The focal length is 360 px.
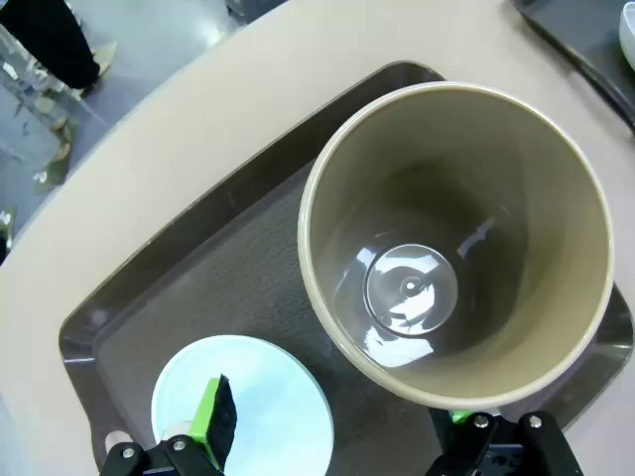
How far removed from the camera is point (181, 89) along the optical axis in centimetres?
29.4

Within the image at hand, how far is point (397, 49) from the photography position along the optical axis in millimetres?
287

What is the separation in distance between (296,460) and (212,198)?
192 mm

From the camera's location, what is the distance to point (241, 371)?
21.2 centimetres

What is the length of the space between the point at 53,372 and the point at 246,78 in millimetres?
314

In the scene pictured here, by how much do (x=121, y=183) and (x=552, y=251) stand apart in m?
0.309

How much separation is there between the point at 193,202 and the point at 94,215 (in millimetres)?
106

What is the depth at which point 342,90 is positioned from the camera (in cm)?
28.0

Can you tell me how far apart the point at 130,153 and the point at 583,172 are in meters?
0.321

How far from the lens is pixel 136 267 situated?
25.4 cm

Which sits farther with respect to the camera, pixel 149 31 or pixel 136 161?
pixel 149 31

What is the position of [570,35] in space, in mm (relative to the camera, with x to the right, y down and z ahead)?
(291, -238, 280)

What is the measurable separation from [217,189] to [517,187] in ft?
0.661

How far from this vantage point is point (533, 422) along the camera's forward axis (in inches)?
3.15

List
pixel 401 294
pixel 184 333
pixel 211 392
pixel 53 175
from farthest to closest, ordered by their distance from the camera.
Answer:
pixel 53 175 → pixel 184 333 → pixel 401 294 → pixel 211 392

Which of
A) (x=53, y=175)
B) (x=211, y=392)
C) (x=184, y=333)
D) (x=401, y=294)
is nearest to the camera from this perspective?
(x=211, y=392)

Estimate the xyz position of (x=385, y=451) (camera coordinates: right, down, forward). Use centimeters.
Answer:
(5.1, 14.4, 21.9)

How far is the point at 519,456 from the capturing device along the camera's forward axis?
0.076 meters

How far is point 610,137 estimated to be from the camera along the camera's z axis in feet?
0.838

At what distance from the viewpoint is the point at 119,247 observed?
0.871 feet

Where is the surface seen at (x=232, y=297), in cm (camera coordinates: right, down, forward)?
(-5.7, 3.7, 24.9)

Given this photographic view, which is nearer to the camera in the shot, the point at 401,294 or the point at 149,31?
the point at 401,294

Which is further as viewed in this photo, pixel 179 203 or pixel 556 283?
pixel 179 203
